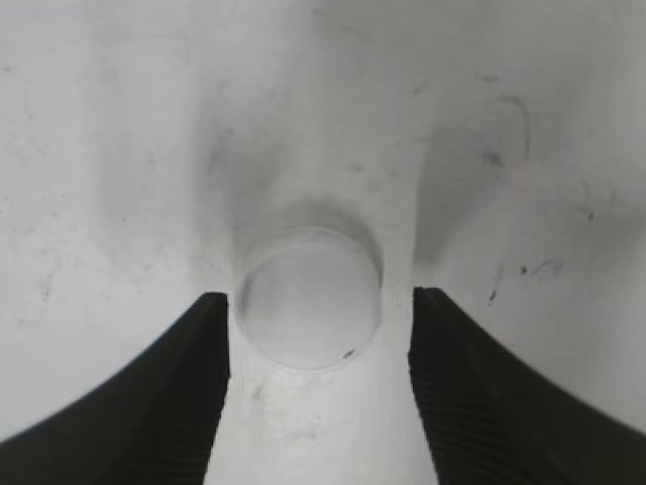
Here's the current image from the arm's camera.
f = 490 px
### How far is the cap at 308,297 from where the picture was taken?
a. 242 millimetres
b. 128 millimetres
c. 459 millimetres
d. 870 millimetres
b. 128 millimetres

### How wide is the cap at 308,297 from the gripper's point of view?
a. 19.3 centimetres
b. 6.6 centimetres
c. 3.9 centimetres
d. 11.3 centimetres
c. 3.9 centimetres

